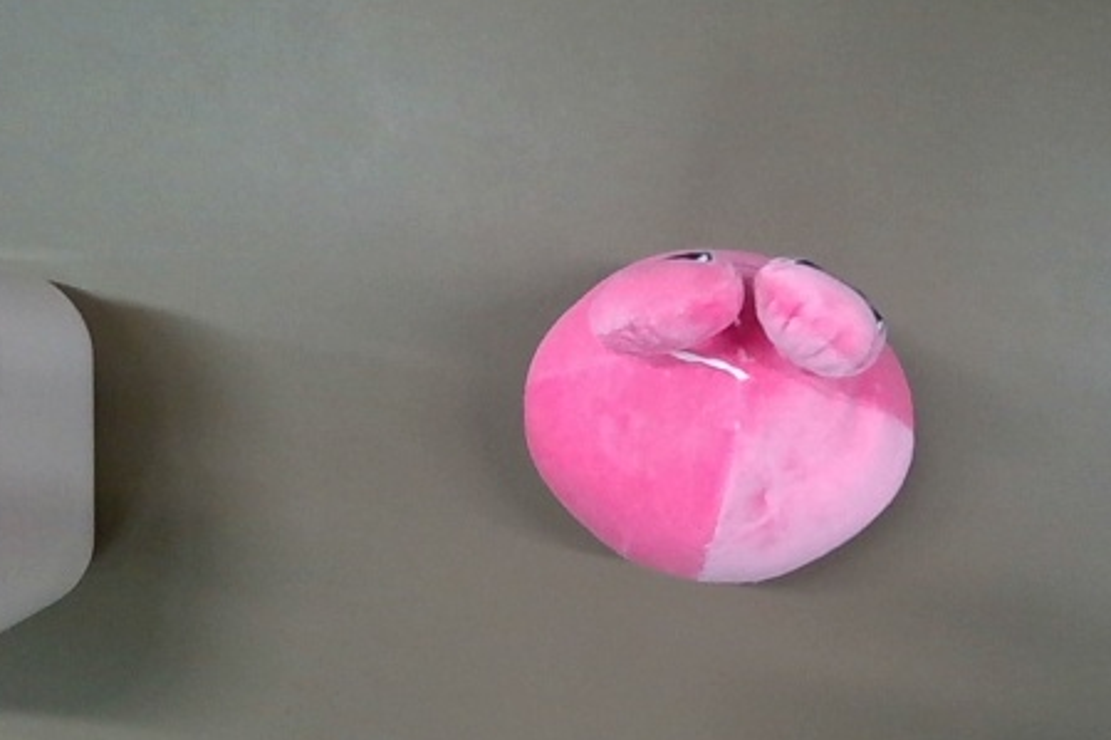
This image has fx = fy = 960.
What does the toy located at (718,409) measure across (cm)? Close to 18.2 cm.
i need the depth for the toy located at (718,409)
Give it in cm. 39.6 cm, roughly.
